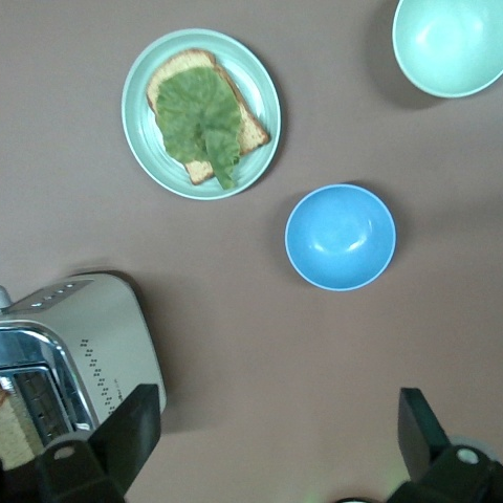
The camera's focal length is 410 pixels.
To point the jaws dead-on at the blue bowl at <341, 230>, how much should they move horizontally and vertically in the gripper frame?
Right 5.6 cm, up 6.3 cm.
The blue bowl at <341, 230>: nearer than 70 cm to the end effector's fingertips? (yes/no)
Yes.
